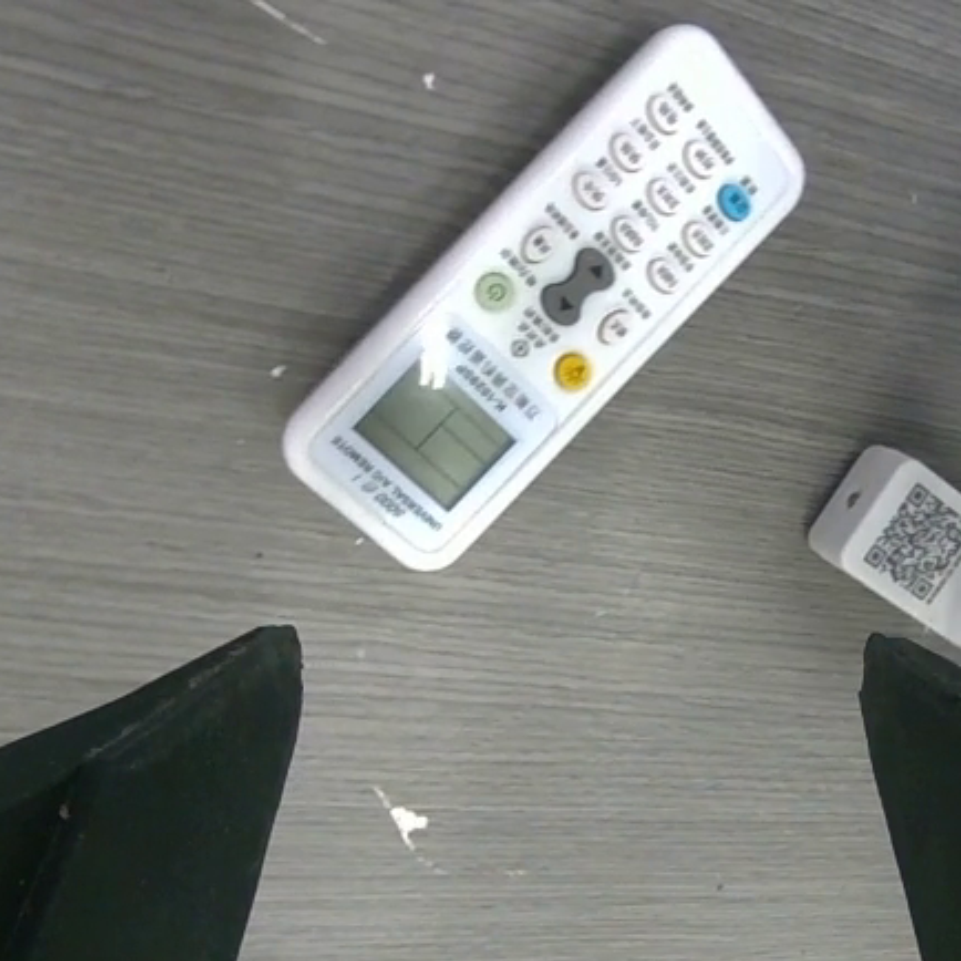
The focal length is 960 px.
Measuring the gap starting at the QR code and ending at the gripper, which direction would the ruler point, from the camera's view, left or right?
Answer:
Left
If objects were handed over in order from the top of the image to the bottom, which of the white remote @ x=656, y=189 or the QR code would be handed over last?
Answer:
The QR code
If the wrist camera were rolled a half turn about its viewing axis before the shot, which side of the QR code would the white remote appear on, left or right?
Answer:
Right
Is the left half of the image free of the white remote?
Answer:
Yes
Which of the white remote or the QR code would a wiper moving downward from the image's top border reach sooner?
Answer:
The white remote
